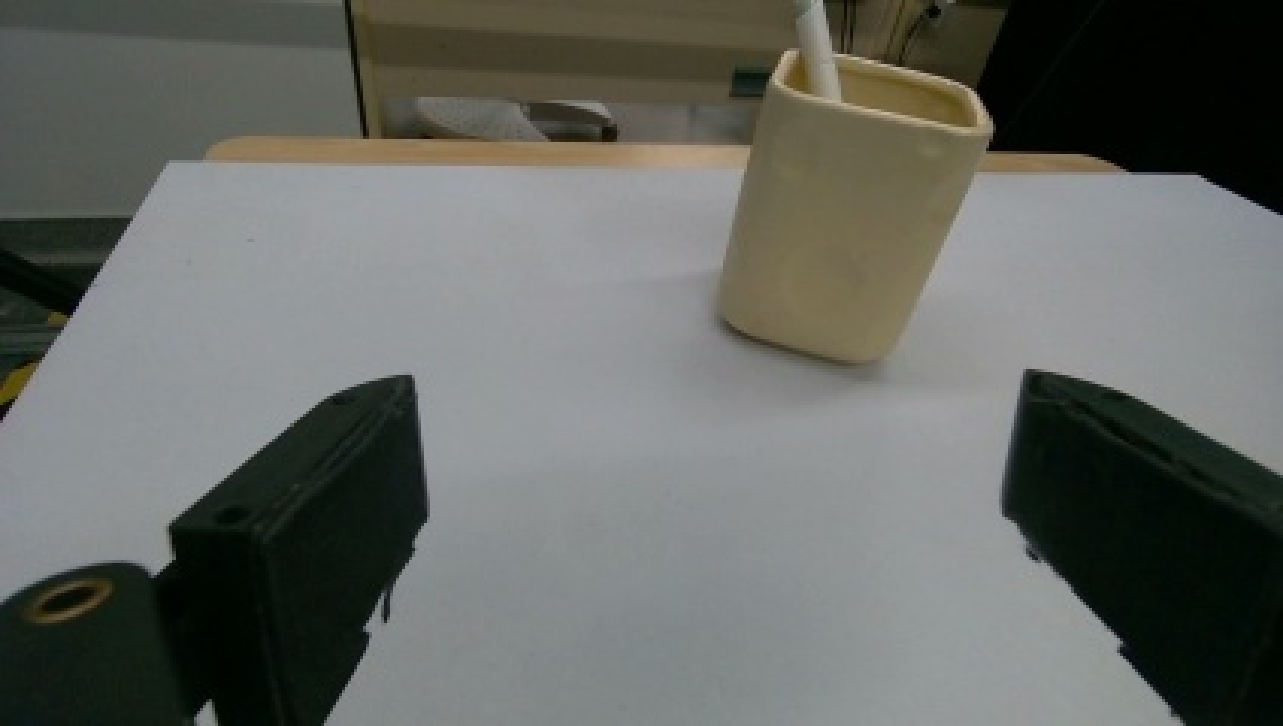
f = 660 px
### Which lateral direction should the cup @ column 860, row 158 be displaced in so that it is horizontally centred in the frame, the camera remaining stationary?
left

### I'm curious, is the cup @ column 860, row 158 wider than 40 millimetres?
yes

